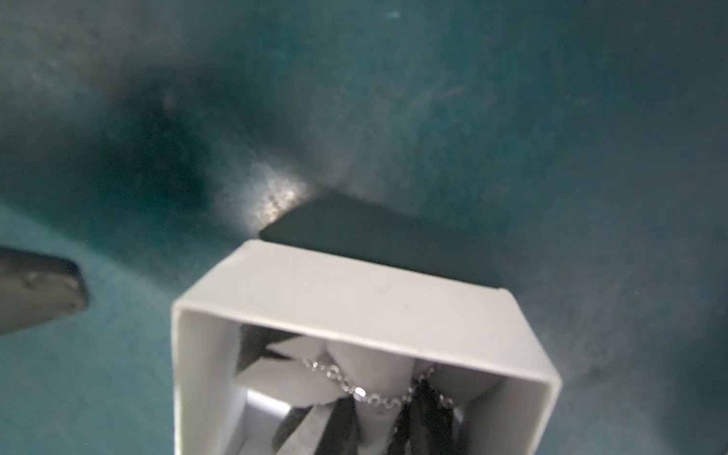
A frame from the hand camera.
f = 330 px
[request] The box at (358, 292) from pixel (194, 213), distance? Roughly is fine.
[reply] 2 in
[request] How far are pixel (602, 179) and pixel (373, 221) from each other? Roughly is fine.
[reply] 2 in
[request] depth from camera for the box at (358, 292)
(1) 6 in
(2) 3 in
(3) 2 in
[reply] (2) 3 in
[request] Quick one: depth of pixel (182, 51)?
(1) 5 in
(2) 7 in
(3) 3 in
[reply] (3) 3 in
